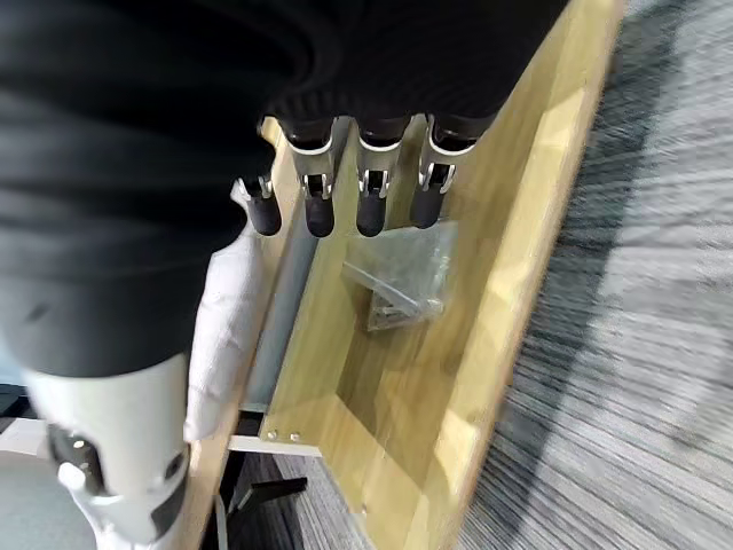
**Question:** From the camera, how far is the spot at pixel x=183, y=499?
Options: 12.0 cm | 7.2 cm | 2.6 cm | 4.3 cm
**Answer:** 12.0 cm

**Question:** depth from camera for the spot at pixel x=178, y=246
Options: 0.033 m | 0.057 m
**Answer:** 0.057 m

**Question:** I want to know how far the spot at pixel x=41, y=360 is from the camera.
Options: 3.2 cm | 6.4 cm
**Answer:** 6.4 cm

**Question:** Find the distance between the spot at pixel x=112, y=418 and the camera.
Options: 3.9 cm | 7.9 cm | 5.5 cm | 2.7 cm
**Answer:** 7.9 cm

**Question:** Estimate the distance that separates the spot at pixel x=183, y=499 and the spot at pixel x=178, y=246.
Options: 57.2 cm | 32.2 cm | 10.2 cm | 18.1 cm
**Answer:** 10.2 cm

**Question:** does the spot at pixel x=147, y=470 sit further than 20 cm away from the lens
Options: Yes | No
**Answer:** No

